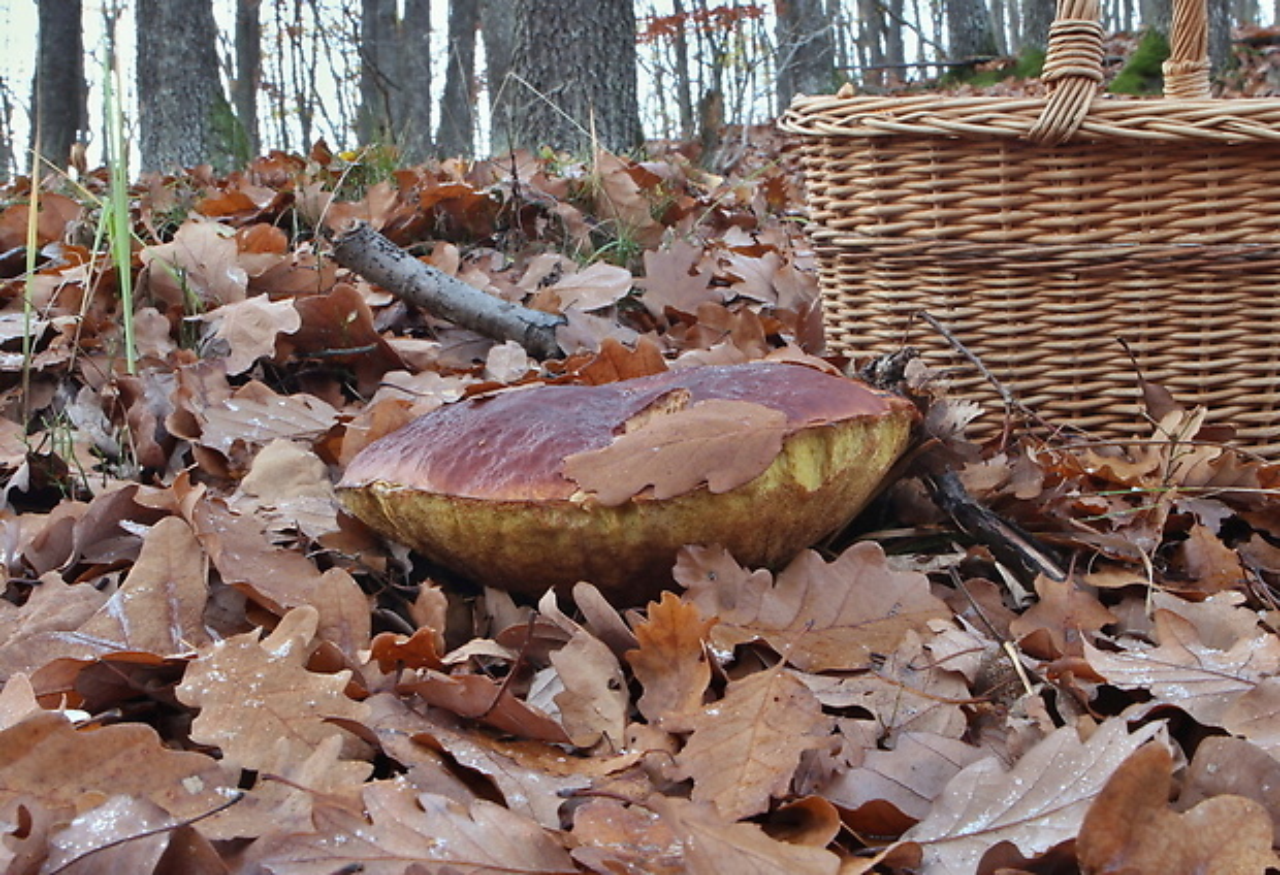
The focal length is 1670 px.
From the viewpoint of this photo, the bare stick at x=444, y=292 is 103.0 centimeters away.
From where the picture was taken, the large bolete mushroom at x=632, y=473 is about 61.8 centimeters away.
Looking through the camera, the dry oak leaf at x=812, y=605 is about 65.7 centimeters away.
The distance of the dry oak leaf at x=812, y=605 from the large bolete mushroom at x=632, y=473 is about 9.6 centimeters.
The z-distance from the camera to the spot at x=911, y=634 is 63.5 centimeters.
